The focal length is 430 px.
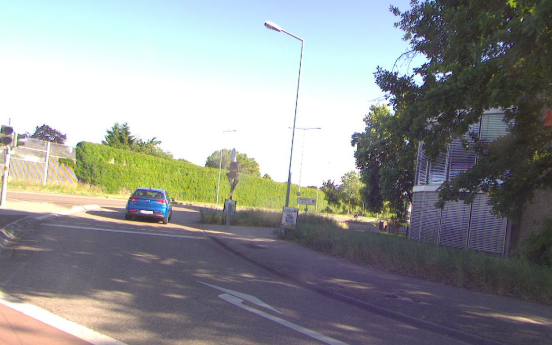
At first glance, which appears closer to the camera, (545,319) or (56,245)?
(545,319)

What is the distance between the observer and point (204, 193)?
2771 inches

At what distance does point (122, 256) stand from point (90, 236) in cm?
324

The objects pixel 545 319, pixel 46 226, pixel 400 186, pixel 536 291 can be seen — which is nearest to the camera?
pixel 545 319

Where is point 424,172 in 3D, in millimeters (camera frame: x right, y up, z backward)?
(8662, 35, -24655)

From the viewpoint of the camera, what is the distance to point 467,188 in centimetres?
1042

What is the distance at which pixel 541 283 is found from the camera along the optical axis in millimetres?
8896

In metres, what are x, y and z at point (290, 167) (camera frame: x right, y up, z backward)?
(0.65, 0.20, -18.83)

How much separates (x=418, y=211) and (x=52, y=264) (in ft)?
55.4

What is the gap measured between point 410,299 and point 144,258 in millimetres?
6051

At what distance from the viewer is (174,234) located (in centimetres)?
1631

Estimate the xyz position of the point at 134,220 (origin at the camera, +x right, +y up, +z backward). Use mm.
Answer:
(-6161, -2069, -19752)

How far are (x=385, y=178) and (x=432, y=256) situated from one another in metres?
19.8

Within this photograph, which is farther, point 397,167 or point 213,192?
point 213,192

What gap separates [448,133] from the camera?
37.2 ft

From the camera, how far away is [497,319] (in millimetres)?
6789

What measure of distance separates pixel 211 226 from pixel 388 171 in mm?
15036

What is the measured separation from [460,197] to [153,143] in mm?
61797

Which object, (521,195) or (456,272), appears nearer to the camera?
(456,272)

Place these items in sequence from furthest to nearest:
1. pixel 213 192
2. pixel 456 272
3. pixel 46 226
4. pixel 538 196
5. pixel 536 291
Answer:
pixel 213 192
pixel 538 196
pixel 46 226
pixel 456 272
pixel 536 291

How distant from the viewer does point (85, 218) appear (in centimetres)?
1804

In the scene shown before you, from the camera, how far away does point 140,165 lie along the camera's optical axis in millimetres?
62007

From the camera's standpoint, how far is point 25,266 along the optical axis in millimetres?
7900
